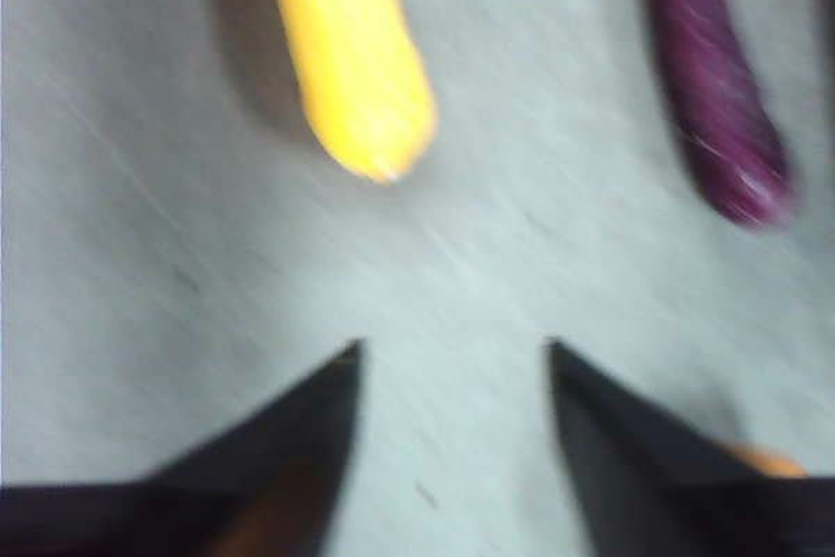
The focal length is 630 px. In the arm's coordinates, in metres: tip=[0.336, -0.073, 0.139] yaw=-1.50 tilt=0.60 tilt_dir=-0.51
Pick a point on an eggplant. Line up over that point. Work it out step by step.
Eggplant: pixel (734, 151)
Where the gripper would land: (345, 340)
Gap right in the picture ≈ 0.170 m
Gap up in the picture ≈ 0.082 m
Picture right, in the arm's axes = (cos(yaw), sin(yaw)) = (cos(-1.50), sin(-1.50)) = (0.071, -0.997)
Picture up, in the arm's axes = (-sin(yaw), cos(yaw)) = (0.997, 0.071)
Move = gap right * picture right + gap up * picture up = 0.170 * (0.071, -0.997) + 0.082 * (0.997, 0.071) = (0.094, -0.164) m
Target = tip + move = (0.336, -0.073) + (0.094, -0.164) = (0.430, -0.237) m
Distance to move = sqrt(0.094^2 + (-0.164)^2) = 0.189 m
Lined up to begin with (within 0.02 m)? 0.189 >= 0.02, so no
